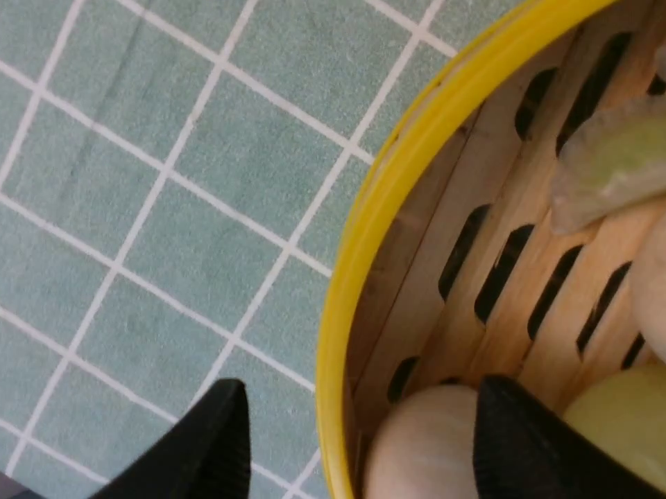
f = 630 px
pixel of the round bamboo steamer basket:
(334, 326)
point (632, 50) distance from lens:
0.173m.
